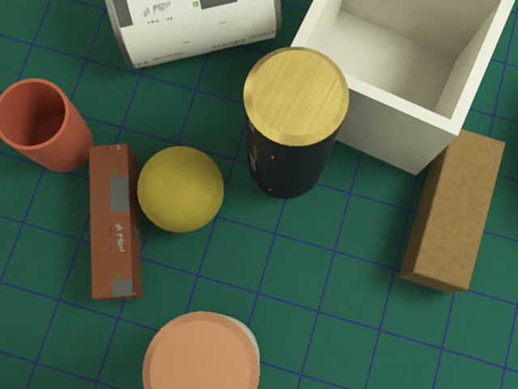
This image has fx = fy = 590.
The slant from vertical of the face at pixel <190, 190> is 67 deg.
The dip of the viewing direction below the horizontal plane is 78 deg.
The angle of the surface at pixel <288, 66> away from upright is 90 deg.
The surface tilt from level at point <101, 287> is 0 deg.
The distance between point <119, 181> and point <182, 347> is 153 mm.
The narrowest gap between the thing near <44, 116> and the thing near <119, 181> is 7 mm.
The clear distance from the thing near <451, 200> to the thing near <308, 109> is 72 mm.
